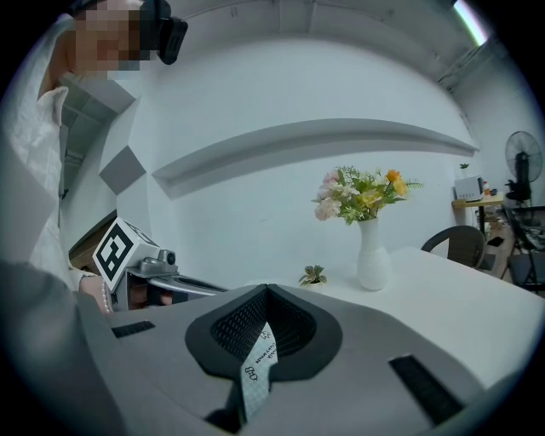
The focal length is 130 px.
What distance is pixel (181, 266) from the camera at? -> 70.2 cm
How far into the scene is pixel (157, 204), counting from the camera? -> 62.4 cm
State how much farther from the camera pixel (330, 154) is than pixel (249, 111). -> 13.9 cm
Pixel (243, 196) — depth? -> 71.4 cm
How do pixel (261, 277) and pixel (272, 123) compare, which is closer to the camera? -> pixel (272, 123)
